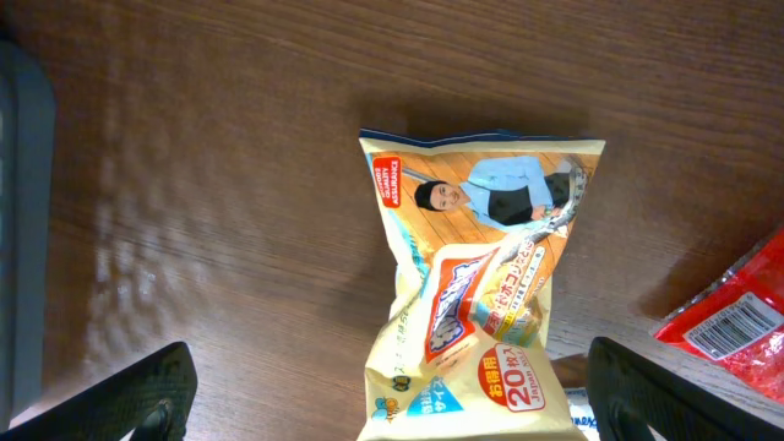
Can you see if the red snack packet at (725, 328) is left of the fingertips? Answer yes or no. no
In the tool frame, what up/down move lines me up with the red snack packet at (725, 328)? 3.4 inches down
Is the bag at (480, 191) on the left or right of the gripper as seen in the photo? right
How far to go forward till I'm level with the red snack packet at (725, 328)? 4.4 inches
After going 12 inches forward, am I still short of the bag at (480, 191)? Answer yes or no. no
